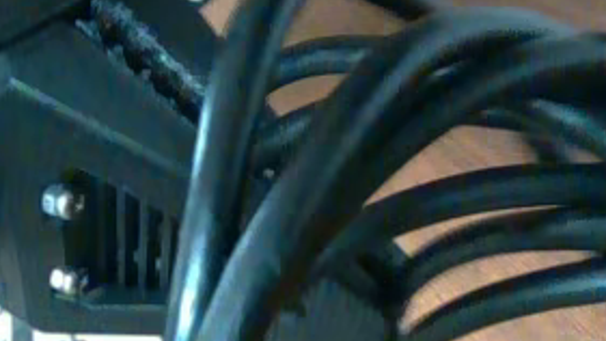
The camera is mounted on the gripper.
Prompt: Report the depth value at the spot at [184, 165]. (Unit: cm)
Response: Approximately 11.3 cm.

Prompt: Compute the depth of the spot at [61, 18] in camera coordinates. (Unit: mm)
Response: It's 124 mm away.

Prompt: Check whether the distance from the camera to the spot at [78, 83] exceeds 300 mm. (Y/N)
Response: N

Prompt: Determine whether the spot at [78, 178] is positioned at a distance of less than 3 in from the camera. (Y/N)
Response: N

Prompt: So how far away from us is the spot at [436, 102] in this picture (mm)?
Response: That's 106 mm.

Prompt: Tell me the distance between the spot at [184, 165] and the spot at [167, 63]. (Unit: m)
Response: That's roughly 0.023 m.

